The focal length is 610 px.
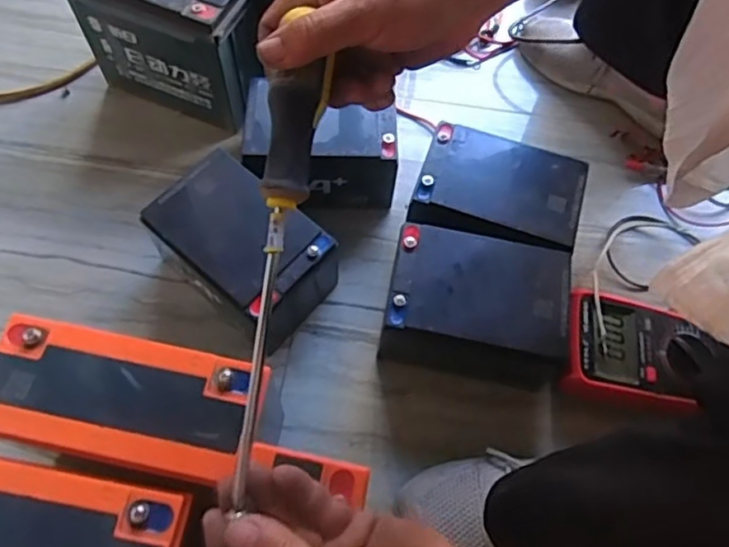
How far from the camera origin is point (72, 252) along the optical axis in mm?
649

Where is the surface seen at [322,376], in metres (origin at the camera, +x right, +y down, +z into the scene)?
(-0.041, 0.095, 0.615)

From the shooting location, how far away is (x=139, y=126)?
0.72 meters

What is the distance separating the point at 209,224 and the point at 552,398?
1.206ft

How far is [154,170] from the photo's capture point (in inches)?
27.26

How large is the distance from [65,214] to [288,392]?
31.6 cm

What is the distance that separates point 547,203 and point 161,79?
444 mm

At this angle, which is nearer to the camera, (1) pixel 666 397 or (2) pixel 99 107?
(1) pixel 666 397

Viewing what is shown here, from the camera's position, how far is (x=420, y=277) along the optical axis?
0.55 m

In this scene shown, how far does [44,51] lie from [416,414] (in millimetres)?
640

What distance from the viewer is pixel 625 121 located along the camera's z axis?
0.73 m

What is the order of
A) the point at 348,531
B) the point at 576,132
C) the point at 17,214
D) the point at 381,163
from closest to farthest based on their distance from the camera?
the point at 348,531 → the point at 381,163 → the point at 17,214 → the point at 576,132

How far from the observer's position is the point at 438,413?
2.004 ft

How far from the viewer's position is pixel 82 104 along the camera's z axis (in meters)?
0.72

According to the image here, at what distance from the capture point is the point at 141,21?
58.5cm

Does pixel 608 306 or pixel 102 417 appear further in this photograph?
pixel 608 306

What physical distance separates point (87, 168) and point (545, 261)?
50.9 centimetres

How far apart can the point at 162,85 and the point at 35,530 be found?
473 mm

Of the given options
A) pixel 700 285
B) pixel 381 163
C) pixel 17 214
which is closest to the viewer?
pixel 700 285

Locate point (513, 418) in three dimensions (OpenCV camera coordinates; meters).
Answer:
(0.141, 0.132, 0.610)

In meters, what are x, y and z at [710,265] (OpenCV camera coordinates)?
(0.106, -0.004, 0.191)

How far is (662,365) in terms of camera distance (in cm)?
58.8
